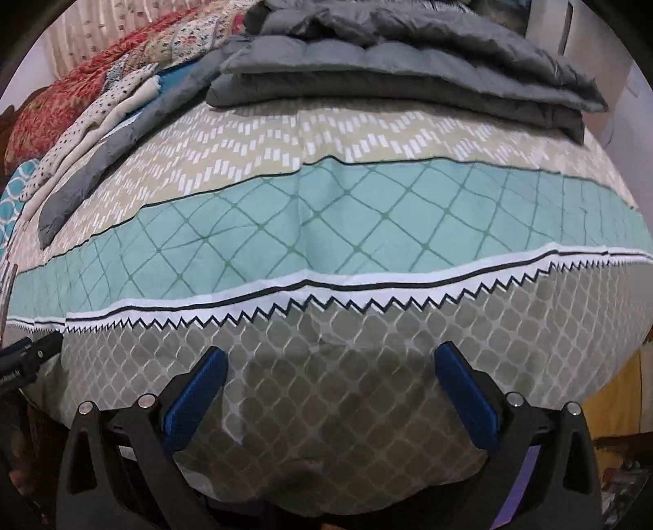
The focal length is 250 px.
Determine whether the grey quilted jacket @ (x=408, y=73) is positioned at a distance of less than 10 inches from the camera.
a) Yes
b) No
a
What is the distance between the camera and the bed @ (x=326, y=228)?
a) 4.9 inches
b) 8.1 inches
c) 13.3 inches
a
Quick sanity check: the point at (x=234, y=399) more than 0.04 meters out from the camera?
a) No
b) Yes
b
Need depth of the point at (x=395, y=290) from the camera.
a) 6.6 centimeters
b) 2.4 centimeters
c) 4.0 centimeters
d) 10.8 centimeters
d
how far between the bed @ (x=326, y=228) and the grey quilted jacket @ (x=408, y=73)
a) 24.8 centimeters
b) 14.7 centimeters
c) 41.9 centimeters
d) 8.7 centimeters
b
